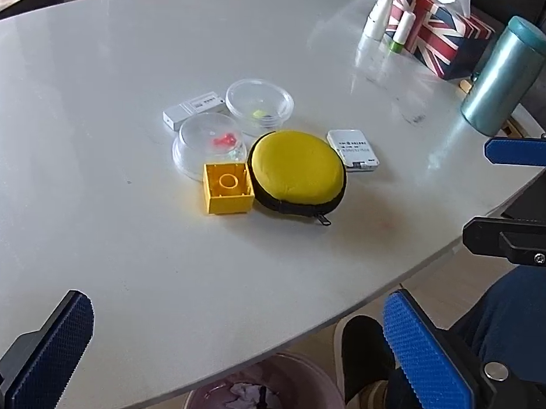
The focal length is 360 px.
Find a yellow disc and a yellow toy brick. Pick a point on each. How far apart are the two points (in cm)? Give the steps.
Yellow disc: at (293, 167), depth ~ 25.9 cm
Yellow toy brick: at (226, 182), depth ~ 25.4 cm
Gap in the image plane ~ 5.0 cm
Depth gap = 25.9 - 25.4 = 0.5 cm
Distance = sqrt(gap in the image plane**2 + depth gap**2) = sqrt(5.0**2 + 0.5**2) = 5.0 cm
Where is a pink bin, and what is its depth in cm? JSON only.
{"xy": [313, 403], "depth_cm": 45.9}
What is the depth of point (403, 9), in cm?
45.2
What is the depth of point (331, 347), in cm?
64.3
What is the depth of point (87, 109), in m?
0.307
